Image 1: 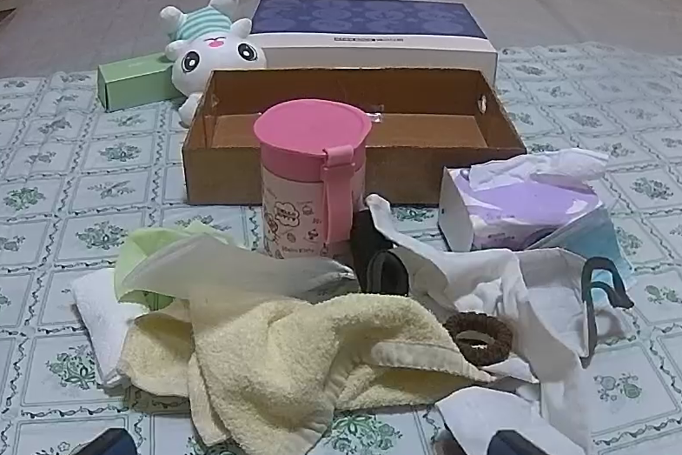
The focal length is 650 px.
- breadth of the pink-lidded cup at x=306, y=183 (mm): 80
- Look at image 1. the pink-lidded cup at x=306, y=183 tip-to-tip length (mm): 130
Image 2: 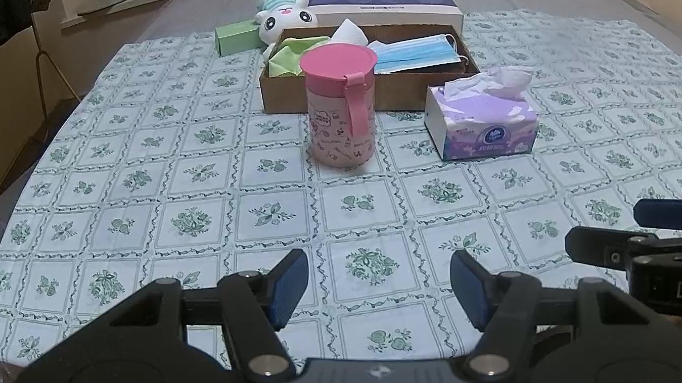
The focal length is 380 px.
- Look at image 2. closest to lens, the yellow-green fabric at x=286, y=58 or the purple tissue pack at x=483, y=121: purple tissue pack
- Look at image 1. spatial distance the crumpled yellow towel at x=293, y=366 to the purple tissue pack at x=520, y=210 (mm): 243
